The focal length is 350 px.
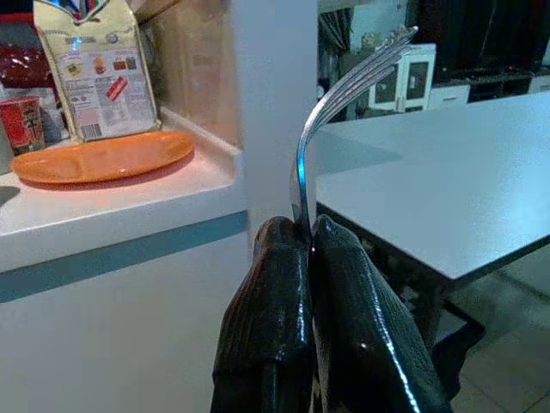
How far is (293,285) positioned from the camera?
65mm

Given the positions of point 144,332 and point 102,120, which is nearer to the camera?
point 144,332

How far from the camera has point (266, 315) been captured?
0.060 metres

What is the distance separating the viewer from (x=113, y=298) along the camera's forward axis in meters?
0.369

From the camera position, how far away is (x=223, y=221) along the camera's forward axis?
39.3 cm

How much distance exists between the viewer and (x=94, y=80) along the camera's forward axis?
0.561m

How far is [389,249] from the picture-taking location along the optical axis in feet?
1.338

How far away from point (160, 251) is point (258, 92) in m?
0.195

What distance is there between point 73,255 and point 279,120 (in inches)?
9.57

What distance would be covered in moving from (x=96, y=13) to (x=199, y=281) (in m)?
0.492

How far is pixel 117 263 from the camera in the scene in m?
0.356

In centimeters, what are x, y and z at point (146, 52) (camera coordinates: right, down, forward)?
(-23.4, -27.3, 61.5)

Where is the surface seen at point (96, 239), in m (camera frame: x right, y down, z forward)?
(-0.171, 0.031, 0.327)

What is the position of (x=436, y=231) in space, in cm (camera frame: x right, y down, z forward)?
(19.4, 3.0, 42.7)

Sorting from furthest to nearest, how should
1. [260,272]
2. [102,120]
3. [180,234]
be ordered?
[102,120] > [180,234] > [260,272]

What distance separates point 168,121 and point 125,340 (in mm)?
384

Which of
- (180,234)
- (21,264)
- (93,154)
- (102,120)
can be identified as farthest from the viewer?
(102,120)

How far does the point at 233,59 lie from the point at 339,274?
312 mm

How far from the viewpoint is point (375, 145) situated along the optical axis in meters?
0.801

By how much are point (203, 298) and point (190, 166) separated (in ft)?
0.530

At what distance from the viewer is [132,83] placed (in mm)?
589

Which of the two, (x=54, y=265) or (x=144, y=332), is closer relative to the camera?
(x=54, y=265)

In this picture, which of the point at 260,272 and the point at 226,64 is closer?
the point at 260,272
